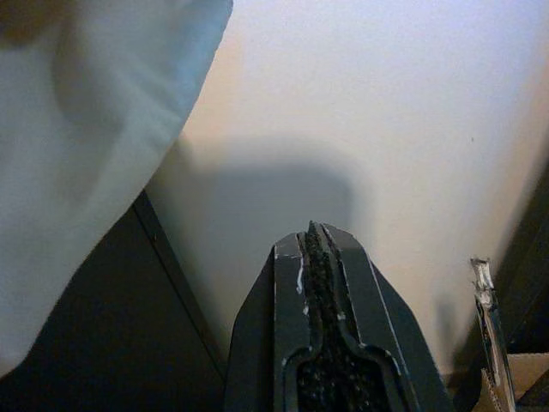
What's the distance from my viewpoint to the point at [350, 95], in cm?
35.2
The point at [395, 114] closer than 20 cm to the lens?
no
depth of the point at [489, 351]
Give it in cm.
36.8
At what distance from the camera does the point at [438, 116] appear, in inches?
14.5
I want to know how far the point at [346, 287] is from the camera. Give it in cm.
7.0
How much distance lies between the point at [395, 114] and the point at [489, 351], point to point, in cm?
27.2
